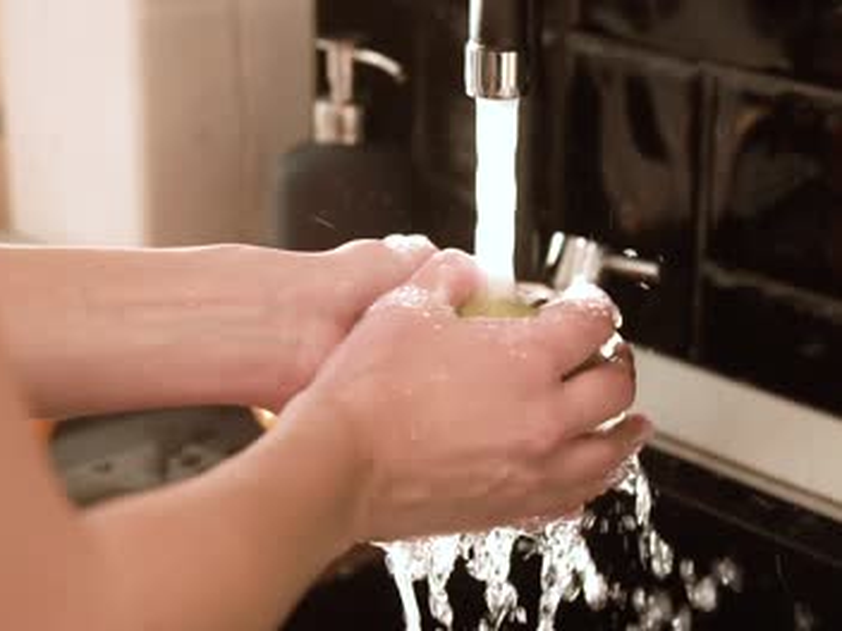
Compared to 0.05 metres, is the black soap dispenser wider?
yes
